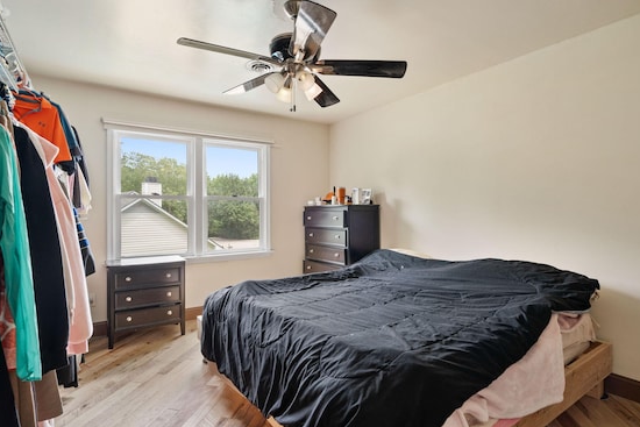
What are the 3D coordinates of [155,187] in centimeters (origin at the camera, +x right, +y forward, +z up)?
(-177, 367, 28)

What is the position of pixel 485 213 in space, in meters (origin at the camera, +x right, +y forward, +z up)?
(1.45, 2.98, 0.00)

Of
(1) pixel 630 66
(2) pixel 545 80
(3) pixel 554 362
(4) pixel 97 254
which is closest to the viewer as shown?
(3) pixel 554 362

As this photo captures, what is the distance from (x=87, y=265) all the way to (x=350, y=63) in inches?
82.1

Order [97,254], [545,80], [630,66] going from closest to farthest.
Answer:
[630,66] → [545,80] → [97,254]

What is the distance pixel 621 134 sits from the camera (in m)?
2.21

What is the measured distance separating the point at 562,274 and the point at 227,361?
219cm

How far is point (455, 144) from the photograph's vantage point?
321 cm

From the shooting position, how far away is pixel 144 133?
3.54 meters

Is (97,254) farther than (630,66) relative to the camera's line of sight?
Yes

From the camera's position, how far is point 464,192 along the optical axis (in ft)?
10.3

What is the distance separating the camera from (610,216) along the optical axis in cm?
226

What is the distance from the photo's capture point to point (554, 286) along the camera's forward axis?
2098mm

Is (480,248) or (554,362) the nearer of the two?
(554,362)

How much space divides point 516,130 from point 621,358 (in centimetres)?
175

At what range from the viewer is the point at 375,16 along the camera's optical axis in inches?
83.8

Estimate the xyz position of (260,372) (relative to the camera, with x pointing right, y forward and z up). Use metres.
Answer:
(-0.30, 1.70, -0.79)

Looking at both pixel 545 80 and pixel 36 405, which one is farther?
pixel 545 80

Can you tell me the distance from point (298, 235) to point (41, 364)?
3.62 metres

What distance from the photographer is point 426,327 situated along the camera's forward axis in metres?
1.62

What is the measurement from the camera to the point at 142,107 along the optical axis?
3495 mm

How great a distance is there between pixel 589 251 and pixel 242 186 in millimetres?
3420

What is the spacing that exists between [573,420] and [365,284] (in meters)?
1.43
